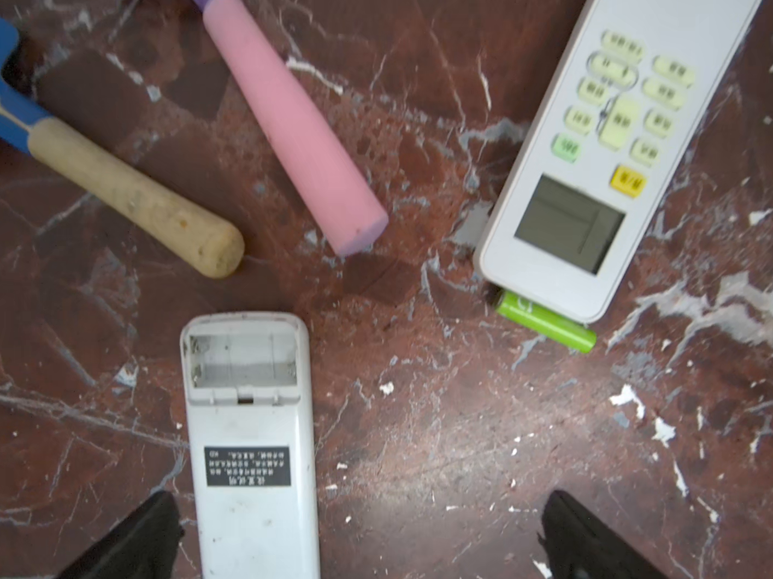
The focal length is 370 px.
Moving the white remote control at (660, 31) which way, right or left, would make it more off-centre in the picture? right
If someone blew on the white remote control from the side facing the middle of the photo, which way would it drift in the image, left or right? right
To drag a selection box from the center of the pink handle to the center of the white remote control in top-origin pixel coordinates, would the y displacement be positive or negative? negative
